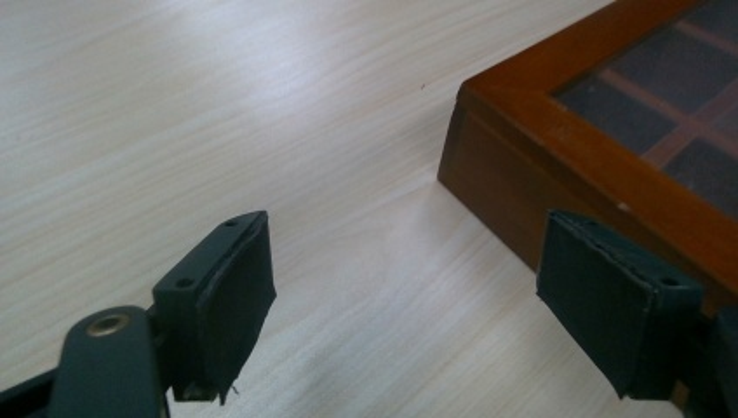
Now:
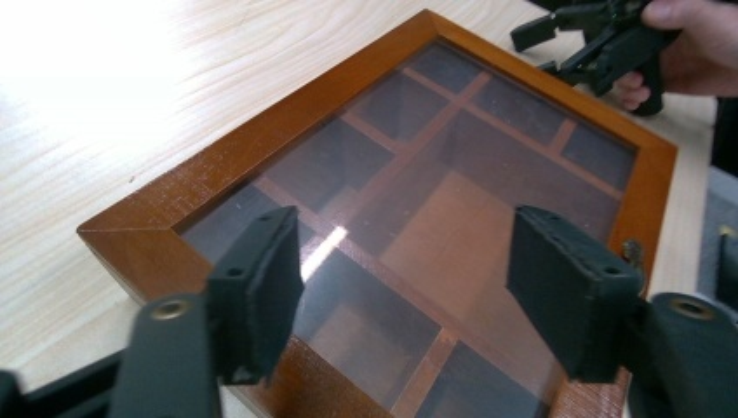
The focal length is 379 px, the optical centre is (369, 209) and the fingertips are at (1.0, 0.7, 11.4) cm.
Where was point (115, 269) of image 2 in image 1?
[509, 118]
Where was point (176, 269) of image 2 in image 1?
[562, 123]
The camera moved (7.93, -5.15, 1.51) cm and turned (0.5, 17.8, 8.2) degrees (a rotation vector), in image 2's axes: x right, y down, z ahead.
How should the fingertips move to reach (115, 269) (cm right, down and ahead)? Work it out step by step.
Match in image 1: (509, 118)
Lens distortion: small
Corrected for the turn = (509, 118) rotated by (-0.5, -17.8, -8.2) degrees = (373, 117)
Disparity in x = 373 - 115 = 258 px
Pixels from centre = 373 - 369 = 4 px
Depth = (focal length · move right - pixels from centre · move ahead) / disparity = (379 · 7.93 - 4 · 1.51) / 258 = (3005.47 - 6.04) / 258 = 2999.43 / 258 = 11.6 cm
Right of the camera = (x - centre x) · depth / focal length = (115 - 369) · 11.6 / 379 = -7.8 cm
Down from the camera = (y - centre y) · depth / focal length = (269 - 209) · 11.6 / 379 = 1.8 cm
From the fingertips = (right, down, depth) - fingertips = (-7.8, 1.8, 11.6) - (1.0, 0.7, 11.4) = (-8.8, 1.1, 0.2) cm
Would closing now pinch that exact spot? no
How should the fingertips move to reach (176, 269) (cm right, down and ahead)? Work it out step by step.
Match in image 1: (562, 123)
Lens distortion: small
Corrected for the turn = (562, 123) rotated by (-0.5, -17.8, -8.2) degrees = (418, 118)
Disparity in x = 418 - 176 = 242 px
Pixels from centre = 418 - 369 = 49 px
Depth = (focal length · move right - pixels from centre · move ahead) / disparity = (379 · 7.93 - 49 · 1.51) / 242 = (3005.47 - 73.99) / 242 = 2931.48 / 242 = 12.1 cm
Right of the camera = (x - centre x) · depth / focal length = (176 - 369) · 12.1 / 379 = -6.2 cm
Down from the camera = (y - centre y) · depth / focal length = (269 - 209) · 12.1 / 379 = 1.9 cm
From the fingertips = (right, down, depth) - fingertips = (-6.2, 1.9, 12.1) - (1.0, 0.7, 11.4) = (-7.2, 1.2, 0.7) cm
Would closing now pinch that exact spot? no
